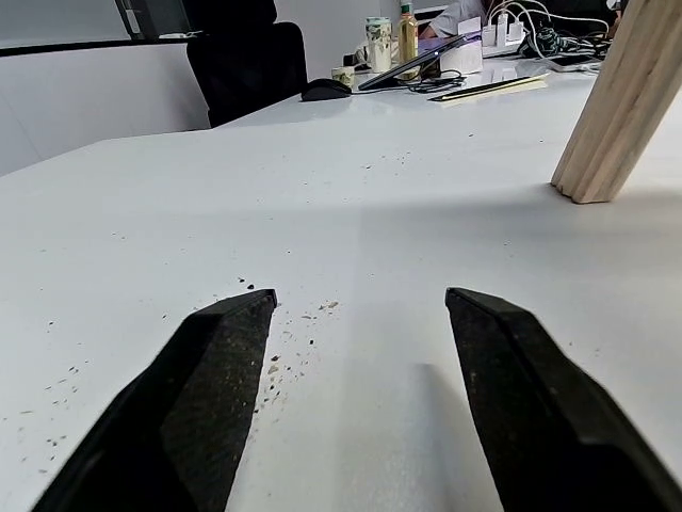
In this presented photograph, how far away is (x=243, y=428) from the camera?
0.083 meters

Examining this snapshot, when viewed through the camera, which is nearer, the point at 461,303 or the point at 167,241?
the point at 461,303

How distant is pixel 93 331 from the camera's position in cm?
14.6

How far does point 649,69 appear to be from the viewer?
149 mm

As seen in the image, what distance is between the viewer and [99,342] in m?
0.140

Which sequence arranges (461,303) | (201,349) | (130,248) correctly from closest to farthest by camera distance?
(201,349)
(461,303)
(130,248)

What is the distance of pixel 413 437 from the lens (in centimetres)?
9.1

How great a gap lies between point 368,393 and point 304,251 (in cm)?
10.1

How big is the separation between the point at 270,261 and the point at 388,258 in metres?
0.066

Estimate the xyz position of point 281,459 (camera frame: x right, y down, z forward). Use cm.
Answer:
(-1.9, 5.1, 9.0)

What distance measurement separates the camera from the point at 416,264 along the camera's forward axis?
0.163 m

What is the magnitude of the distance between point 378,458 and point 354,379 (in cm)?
2.7

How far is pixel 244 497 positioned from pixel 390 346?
6.4cm

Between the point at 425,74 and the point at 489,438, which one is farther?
the point at 425,74

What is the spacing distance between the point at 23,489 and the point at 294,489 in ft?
0.271

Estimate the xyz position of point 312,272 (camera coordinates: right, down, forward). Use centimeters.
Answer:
(-1.9, -0.2, 16.7)

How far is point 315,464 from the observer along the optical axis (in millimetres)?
88

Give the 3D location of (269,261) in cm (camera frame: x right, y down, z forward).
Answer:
(-4.5, -0.8, 18.0)

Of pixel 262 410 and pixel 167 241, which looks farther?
pixel 167 241

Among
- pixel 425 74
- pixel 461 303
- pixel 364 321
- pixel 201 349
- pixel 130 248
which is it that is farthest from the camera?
pixel 425 74

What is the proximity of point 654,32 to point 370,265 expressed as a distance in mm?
169

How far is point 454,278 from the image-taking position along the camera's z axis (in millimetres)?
149

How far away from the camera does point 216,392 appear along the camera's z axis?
2.64 inches
